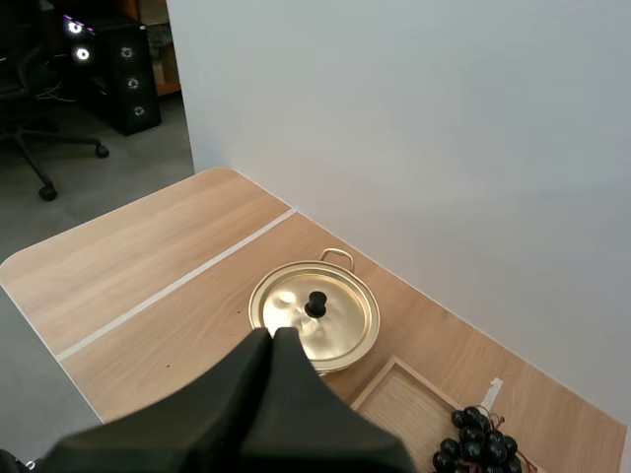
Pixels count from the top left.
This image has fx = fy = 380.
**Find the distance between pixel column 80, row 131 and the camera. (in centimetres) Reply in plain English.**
The z-distance from the camera to pixel column 80, row 131 is 215.6 cm.

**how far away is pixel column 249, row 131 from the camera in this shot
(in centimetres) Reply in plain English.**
Seen from the camera, pixel column 249, row 131 lies at a depth of 72.6 cm.

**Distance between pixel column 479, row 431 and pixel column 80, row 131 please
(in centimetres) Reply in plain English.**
Pixel column 479, row 431 and pixel column 80, row 131 are 245.8 cm apart.

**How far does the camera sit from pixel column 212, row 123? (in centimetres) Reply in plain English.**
Pixel column 212, row 123 sits 79.5 cm from the camera.

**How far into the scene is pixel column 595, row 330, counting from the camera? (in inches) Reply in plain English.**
Pixel column 595, row 330 appears at a camera distance of 18.5 in.

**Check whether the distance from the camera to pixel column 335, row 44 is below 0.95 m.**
Yes.

